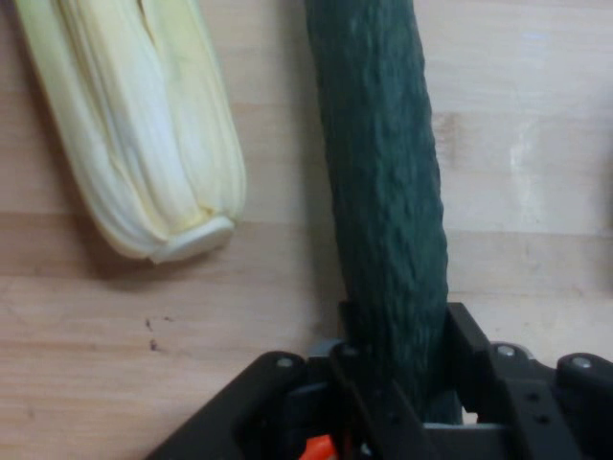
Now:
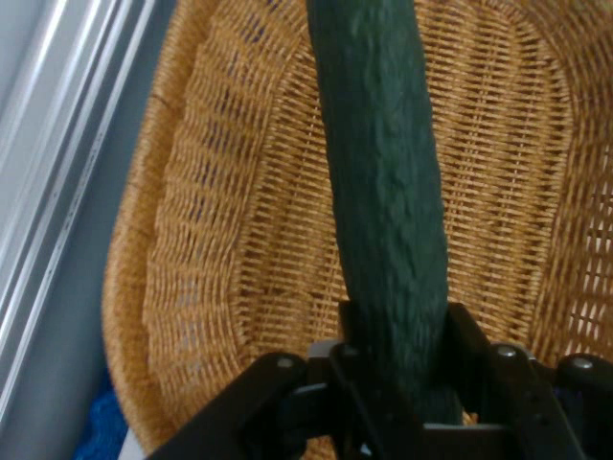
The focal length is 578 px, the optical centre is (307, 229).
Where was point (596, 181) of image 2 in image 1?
out of view
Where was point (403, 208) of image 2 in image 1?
moved
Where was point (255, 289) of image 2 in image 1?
out of view
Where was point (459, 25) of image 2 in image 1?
out of view
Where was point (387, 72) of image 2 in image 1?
moved
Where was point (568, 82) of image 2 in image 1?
out of view
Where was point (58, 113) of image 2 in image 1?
out of view
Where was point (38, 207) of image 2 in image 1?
out of view
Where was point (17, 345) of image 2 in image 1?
out of view
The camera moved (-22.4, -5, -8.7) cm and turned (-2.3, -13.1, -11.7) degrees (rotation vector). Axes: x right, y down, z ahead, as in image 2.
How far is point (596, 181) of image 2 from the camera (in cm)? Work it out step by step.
Same point in image 1: out of view, so can't triangulate
Depth by eye ≈ 32.1 cm
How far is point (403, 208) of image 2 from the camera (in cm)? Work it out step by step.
Same point in image 1: it moved, so can't triangulate
Depth by eye ≈ 15.0 cm
